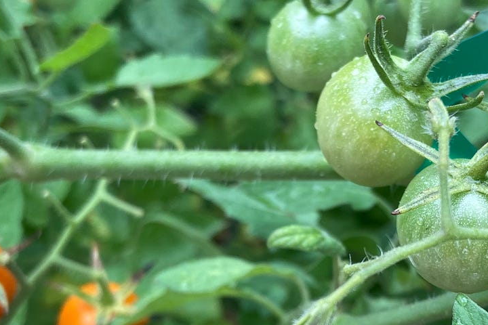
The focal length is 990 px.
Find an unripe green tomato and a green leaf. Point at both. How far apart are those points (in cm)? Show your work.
Unripe green tomato: pixel (463, 252), depth ≈ 17.4 cm
Green leaf: pixel (280, 202), depth ≈ 28.3 cm
Difference in the image plane ≈ 3.6 cm
Depth difference = 28.3 − 17.4 = 10.9 cm
Total distance = √(difference in the image plane² + depth difference²) = √(3.6² + 10.9²) = 11.5 cm
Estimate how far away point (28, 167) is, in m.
0.254
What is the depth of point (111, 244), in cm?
35.6
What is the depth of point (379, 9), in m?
0.238
